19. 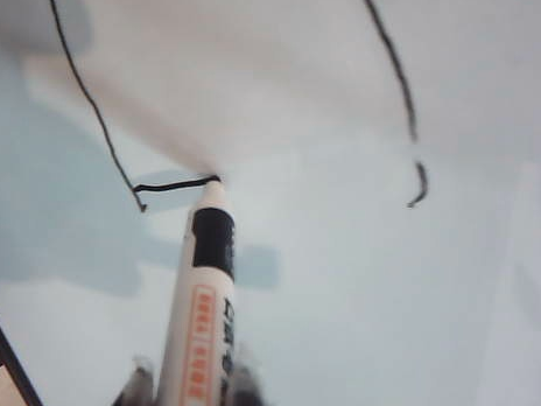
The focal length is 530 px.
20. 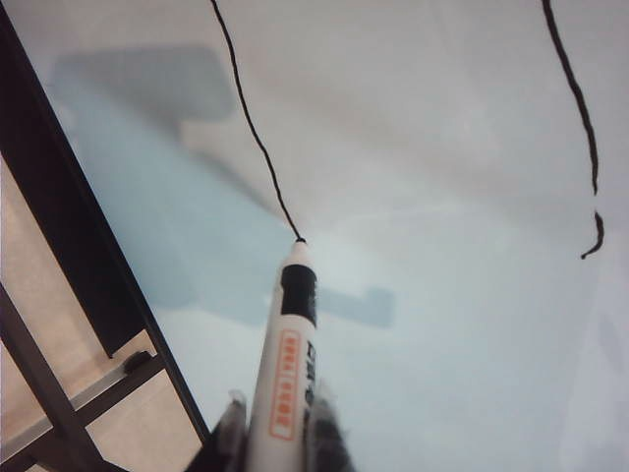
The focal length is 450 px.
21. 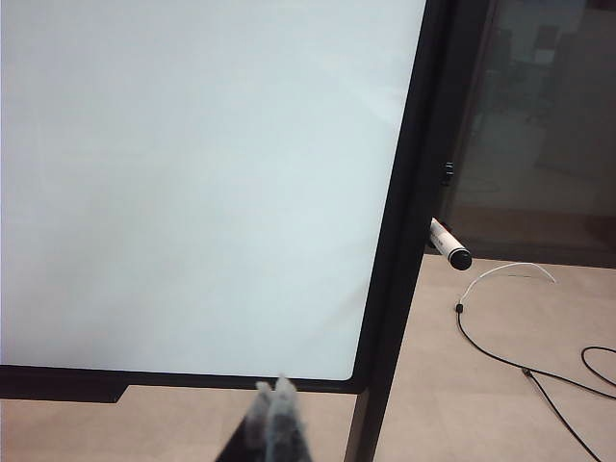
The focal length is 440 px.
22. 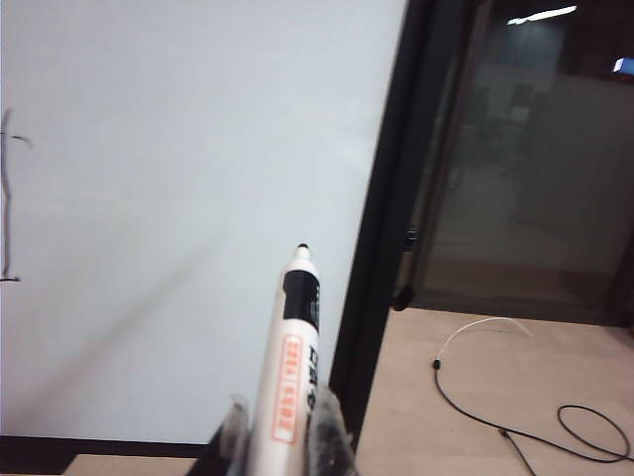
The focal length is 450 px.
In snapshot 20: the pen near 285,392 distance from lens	3.7 inches.
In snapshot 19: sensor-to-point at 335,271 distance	7.1 inches.
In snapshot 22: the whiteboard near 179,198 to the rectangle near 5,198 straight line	4.8 inches.
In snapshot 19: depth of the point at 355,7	5.4 inches.
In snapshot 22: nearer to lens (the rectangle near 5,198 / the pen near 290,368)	The pen.
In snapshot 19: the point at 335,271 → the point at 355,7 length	3.4 inches.
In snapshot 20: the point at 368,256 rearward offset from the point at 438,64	1.7 inches.
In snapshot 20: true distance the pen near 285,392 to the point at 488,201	3.5 inches.
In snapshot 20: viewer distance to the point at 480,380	6.7 inches.
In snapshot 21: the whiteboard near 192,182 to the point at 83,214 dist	3.6 inches.
